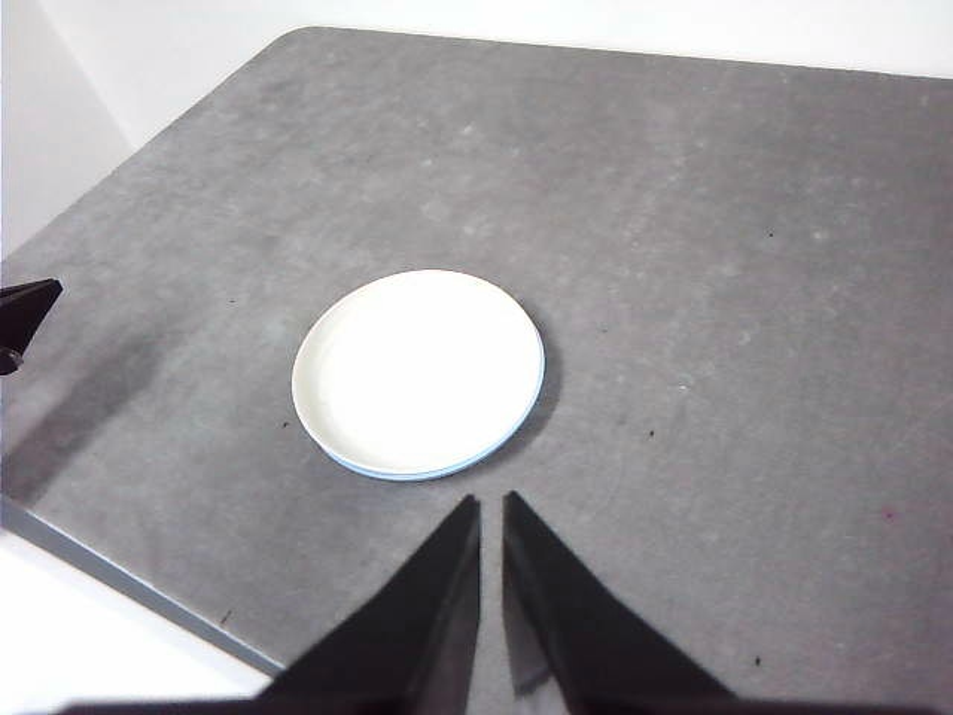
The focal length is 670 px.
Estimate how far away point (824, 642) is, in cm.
39.6
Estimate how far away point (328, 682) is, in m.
0.07
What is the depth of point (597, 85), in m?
0.81
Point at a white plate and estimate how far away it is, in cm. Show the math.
Location: (419, 371)
Edges: (307, 430), (529, 319)
Apparent size = √((529 − 307)² + (430 − 319)²) = 248 px
Actual size ≈ 19.7 cm
Depth = focal length × actual size ÷ apparent size = 670 × 19.7 ÷ 248 = 53.2 cm
